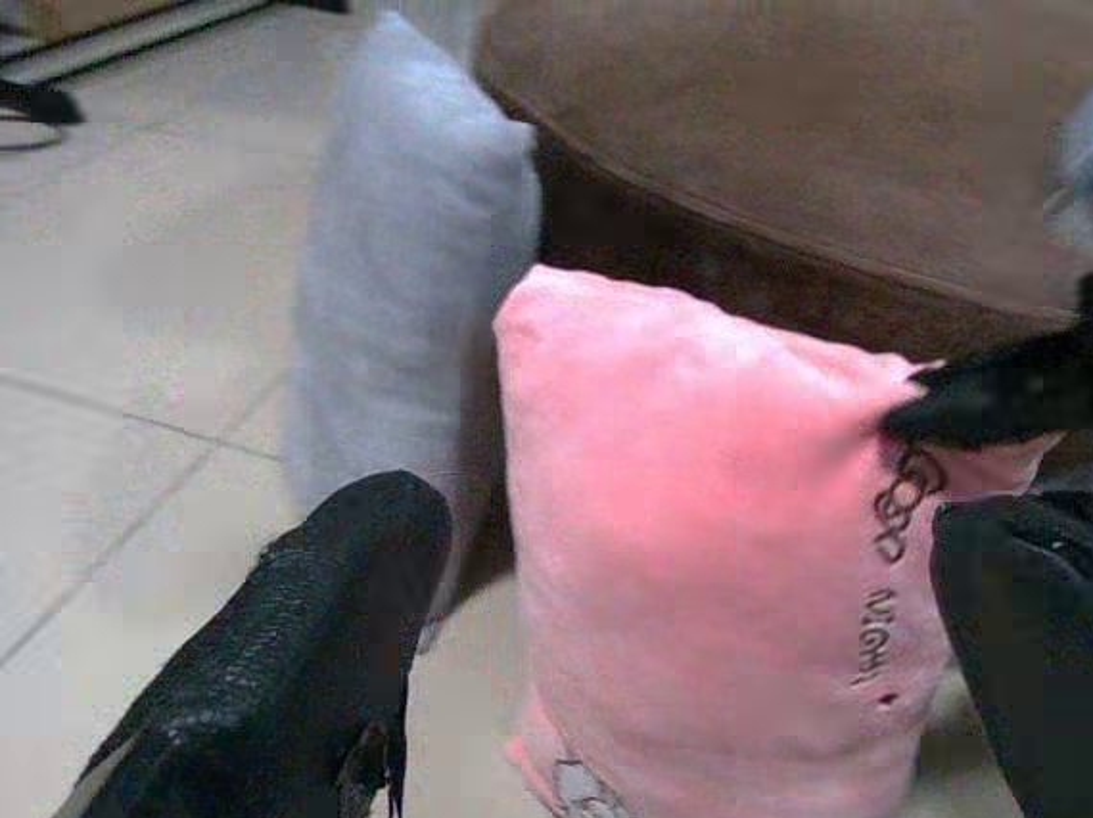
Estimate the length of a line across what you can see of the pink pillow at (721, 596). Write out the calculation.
Physical size ≈ 25.1 cm
Edges: (515, 532), (945, 666)
Apparent size = √((945 − 515)² + (666 − 532)²) = 450 px
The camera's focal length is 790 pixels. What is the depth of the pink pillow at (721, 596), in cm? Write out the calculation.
Depth = focal length × physical size / apparent size = 790 × 25.1 / 450 = 44.1 cm
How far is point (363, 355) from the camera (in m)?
0.491
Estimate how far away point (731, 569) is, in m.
0.387
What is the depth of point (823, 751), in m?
0.420
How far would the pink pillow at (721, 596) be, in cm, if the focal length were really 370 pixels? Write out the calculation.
Depth = focal length × physical size / apparent size = 370 × 25.1 / 450 = 20.6 cm
